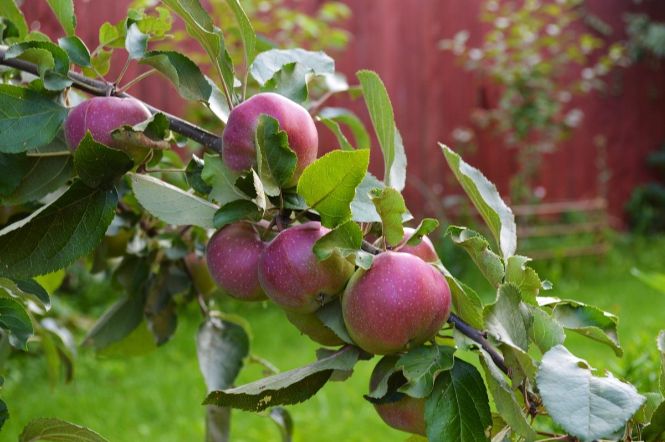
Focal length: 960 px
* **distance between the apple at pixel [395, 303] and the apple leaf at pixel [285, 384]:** 86 millimetres
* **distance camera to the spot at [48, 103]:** 676 millimetres
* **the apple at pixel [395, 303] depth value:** 608 millimetres
